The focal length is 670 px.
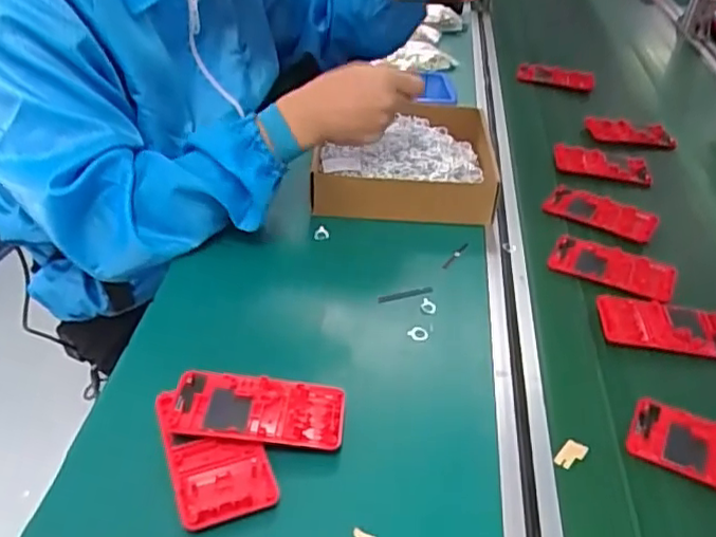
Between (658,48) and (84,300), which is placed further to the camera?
(658,48)

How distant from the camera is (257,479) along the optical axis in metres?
0.460

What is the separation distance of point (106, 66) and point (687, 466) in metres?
0.615

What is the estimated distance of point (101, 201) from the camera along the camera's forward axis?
2.081ft

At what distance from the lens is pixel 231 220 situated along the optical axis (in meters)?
0.660

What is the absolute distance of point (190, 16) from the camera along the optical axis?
0.770 metres

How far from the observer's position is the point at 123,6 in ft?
2.267

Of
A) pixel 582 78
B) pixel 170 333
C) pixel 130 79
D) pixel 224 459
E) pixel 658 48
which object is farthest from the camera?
pixel 658 48

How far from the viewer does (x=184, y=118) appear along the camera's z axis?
2.514ft

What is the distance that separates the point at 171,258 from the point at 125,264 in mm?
43

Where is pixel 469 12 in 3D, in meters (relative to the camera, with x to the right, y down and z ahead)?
(0.213, -0.492, 1.281)

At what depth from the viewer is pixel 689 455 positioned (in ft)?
1.610

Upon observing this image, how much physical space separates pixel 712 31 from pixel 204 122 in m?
1.130

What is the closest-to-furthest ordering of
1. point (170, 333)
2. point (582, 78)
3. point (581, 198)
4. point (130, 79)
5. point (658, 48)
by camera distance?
point (170, 333)
point (130, 79)
point (581, 198)
point (582, 78)
point (658, 48)

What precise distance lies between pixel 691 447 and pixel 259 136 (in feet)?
1.478

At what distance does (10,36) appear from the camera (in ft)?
2.003

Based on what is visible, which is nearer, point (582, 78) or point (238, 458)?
point (238, 458)

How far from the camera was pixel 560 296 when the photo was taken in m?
0.660

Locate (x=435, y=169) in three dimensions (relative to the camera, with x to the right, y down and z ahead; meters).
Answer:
(0.088, -0.112, 0.759)

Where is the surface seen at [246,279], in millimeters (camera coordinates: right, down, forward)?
(-104, 10, 640)

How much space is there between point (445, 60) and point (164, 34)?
1.738ft

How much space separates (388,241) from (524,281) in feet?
0.476
